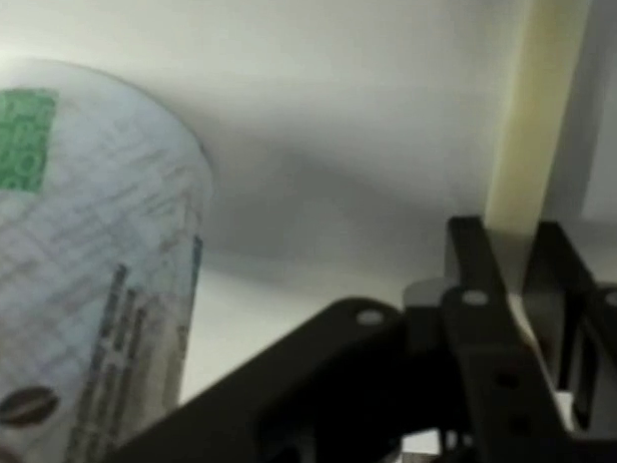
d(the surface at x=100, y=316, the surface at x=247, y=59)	6 centimetres.
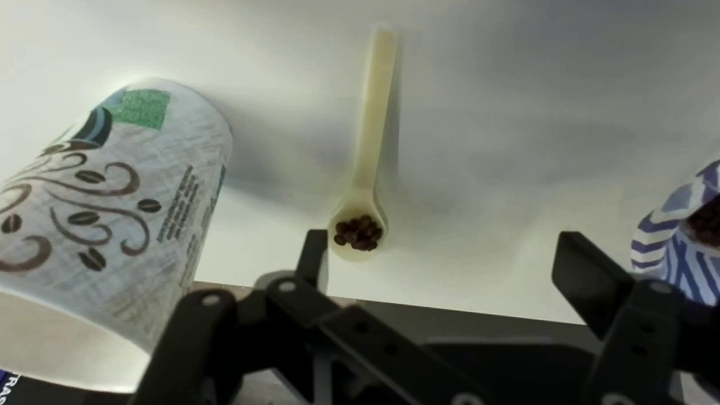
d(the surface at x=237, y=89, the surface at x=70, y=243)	10 centimetres.
